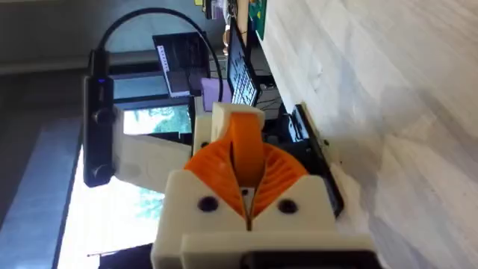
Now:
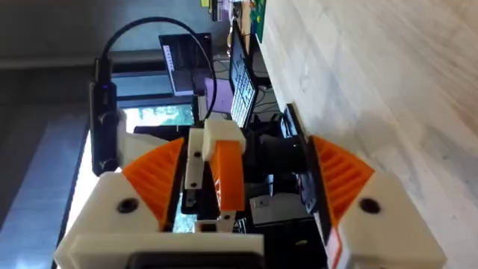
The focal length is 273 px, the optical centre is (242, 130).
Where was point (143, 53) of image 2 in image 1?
[136, 54]
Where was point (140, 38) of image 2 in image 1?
[133, 39]
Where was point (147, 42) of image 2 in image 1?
[140, 42]
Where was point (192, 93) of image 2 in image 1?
[188, 93]
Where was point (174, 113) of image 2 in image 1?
[169, 114]
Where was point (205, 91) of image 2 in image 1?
[201, 91]
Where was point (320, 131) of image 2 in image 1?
[336, 132]
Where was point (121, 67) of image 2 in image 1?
[115, 69]
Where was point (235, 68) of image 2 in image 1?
[234, 67]
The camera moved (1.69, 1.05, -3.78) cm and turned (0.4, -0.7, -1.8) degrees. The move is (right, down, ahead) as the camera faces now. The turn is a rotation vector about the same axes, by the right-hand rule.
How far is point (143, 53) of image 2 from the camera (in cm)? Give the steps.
Match in image 1: (136, 54)
Lens distortion: small
Corrected for the turn = (136, 54) rotated by (-0.4, 0.7, 1.8) degrees = (142, 53)
Parallax in x = 142 - 143 = -1 px, too small to triangulate
Depth ≈ 273.3 cm
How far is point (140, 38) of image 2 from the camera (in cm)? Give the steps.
Match in image 1: (133, 39)
Lens distortion: small
Corrected for the turn = (133, 39) rotated by (-0.4, 0.7, 1.8) degrees = (140, 38)
Parallax in x = 140 - 140 = 0 px, too small to triangulate
Depth ≈ 262.7 cm
